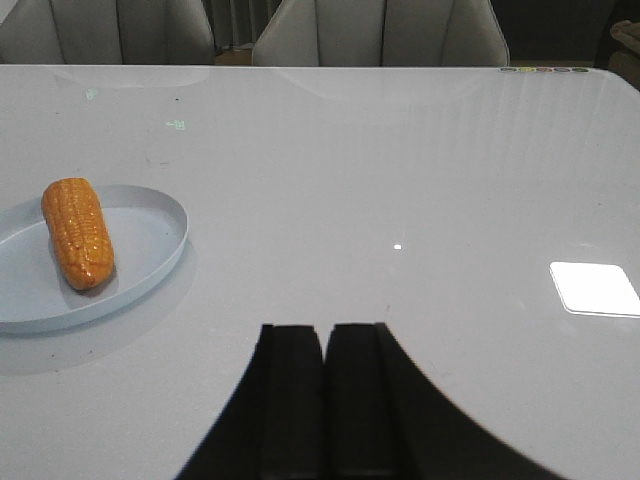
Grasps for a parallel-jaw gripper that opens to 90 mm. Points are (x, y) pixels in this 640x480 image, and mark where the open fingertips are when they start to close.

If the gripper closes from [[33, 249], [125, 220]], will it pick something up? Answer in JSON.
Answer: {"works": true}

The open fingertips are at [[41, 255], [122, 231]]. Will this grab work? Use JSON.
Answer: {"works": true}

